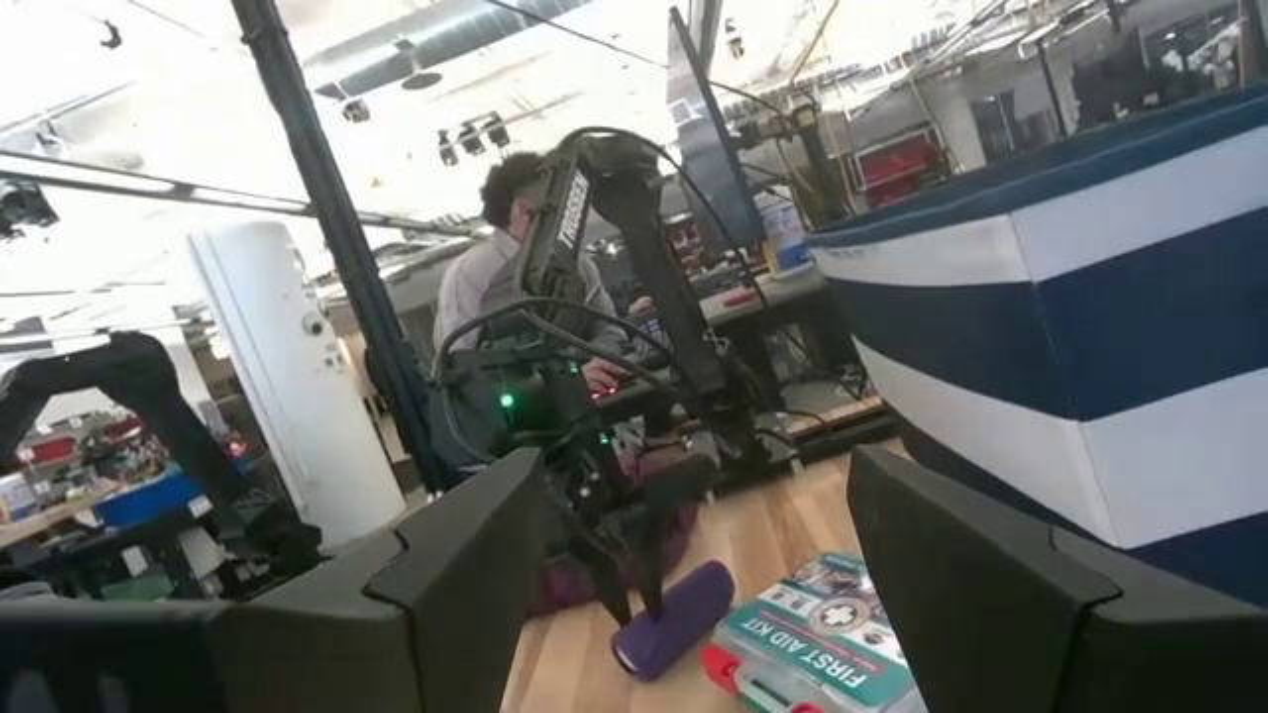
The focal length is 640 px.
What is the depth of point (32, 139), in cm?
350.8
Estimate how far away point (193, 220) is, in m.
3.671
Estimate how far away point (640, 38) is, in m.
4.274
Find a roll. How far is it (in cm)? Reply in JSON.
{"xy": [672, 618], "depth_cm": 47.5}
